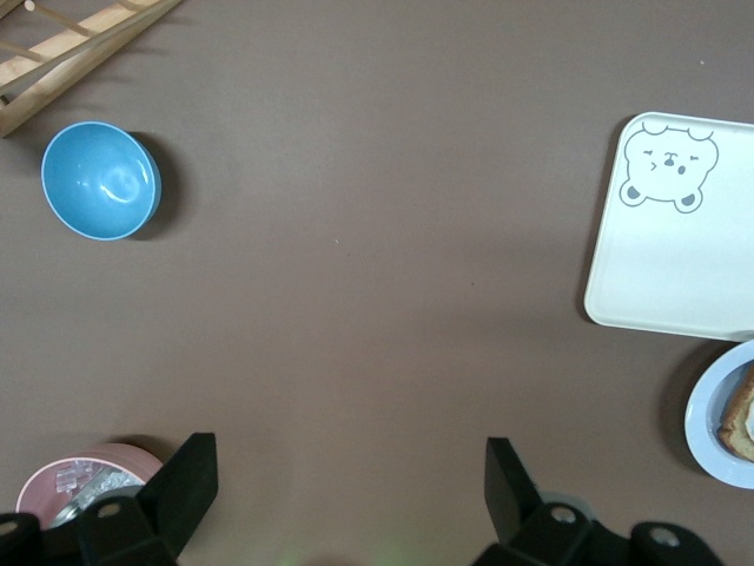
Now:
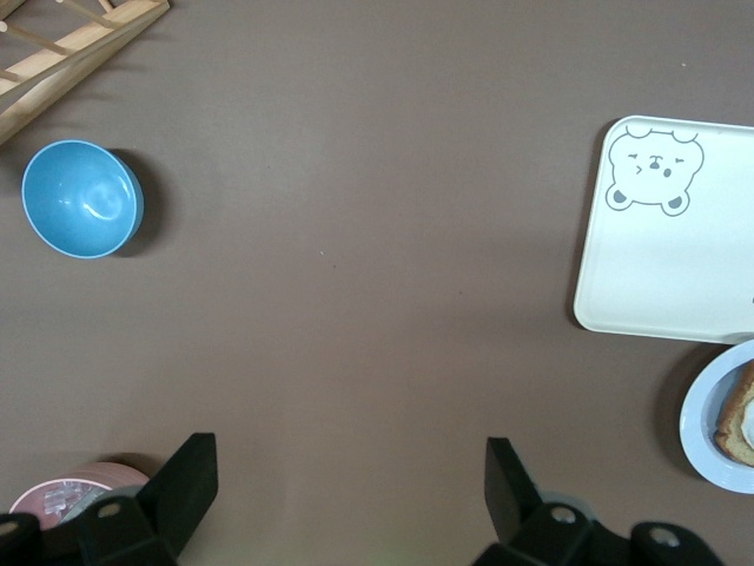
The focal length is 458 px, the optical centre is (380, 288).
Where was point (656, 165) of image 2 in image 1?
[671, 162]
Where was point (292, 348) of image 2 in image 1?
[304, 335]
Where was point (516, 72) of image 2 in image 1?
[535, 66]
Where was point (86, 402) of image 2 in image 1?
[98, 384]
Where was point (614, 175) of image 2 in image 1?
[629, 170]
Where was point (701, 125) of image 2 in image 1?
[717, 123]
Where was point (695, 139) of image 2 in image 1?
[710, 137]
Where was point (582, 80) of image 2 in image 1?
[600, 76]
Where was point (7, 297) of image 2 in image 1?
[22, 277]
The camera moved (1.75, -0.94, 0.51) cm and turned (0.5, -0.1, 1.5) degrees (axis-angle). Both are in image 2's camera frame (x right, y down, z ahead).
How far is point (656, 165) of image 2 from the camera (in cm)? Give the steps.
In image 1: (671, 162)
Lens distortion: small
Without the rotation = (671, 162) rotated by (-0.5, 0.1, -1.5) degrees = (668, 159)
Disparity in x = 668 - 656 = 12 px
Pixels from centre = 668 - 380 = 288 px
Depth = (focal length · move right - pixels from centre · move ahead) / disparity = (458 · 1.75 - 288 · 0.51) / 12 = (801.5 - 146.88) / 12 = 654.62 / 12 = 54.6 cm
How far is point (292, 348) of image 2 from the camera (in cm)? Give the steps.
In image 1: (304, 335)
Lens distortion: small
Without the rotation = (304, 335) rotated by (-0.5, 0.1, -1.5) degrees = (306, 341)
Disparity in x = 306 - 292 = 14 px
Pixels from centre = 306 - 380 = -74 px
Depth = (focal length · move right - pixels from centre · move ahead) / disparity = (458 · 1.75 - (-74) · 0.51) / 14 = (801.5 - (-37.74)) / 14 = 839.24 / 14 = 59.9 cm
